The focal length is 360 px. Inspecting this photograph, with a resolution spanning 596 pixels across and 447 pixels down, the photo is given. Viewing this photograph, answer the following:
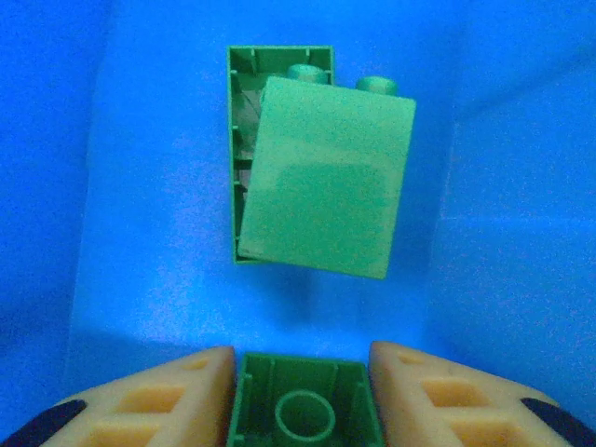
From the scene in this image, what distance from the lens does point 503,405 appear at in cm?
6.1

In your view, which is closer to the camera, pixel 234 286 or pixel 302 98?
pixel 302 98

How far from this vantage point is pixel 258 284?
0.13 m

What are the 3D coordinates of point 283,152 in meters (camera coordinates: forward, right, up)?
(0.075, -0.003, 0.015)

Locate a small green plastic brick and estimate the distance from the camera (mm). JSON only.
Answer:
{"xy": [303, 414], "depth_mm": 89}

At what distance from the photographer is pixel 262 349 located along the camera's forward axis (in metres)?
0.13

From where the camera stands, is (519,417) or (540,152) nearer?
(519,417)

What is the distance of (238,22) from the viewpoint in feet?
0.41

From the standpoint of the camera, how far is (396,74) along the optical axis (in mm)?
130

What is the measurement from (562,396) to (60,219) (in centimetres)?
13.7

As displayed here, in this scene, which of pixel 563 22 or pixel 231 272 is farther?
pixel 231 272

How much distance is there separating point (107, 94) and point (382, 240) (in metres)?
0.10

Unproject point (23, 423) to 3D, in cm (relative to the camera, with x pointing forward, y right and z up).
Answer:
(10.7, -8.2, -5.9)

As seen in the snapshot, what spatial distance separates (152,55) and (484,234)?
0.12 m

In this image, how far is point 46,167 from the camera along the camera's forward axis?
0.335 ft

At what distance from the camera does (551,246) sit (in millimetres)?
82

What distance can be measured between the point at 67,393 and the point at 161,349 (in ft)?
0.11

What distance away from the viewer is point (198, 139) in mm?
126
